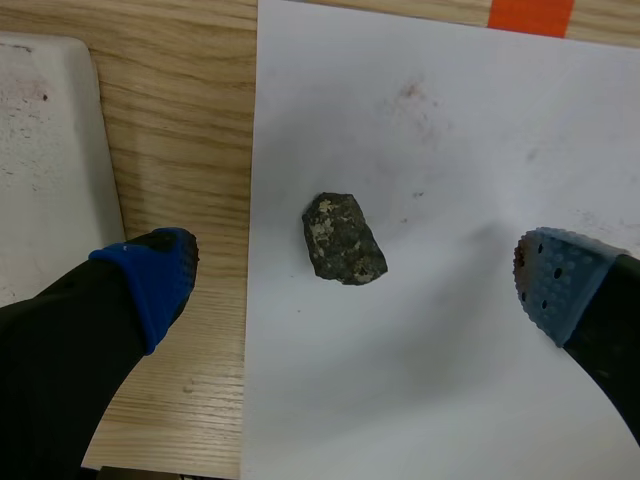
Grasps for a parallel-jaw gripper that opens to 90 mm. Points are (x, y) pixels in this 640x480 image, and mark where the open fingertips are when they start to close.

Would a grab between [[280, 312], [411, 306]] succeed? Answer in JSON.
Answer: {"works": false, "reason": "misses"}

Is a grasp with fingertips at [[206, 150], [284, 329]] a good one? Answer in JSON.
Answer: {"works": false, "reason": "misses"}

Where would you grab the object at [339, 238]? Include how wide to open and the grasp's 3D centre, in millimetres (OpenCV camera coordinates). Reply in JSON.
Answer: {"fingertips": [[272, 229], [419, 228]], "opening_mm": 45, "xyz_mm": [7, -6, 120]}

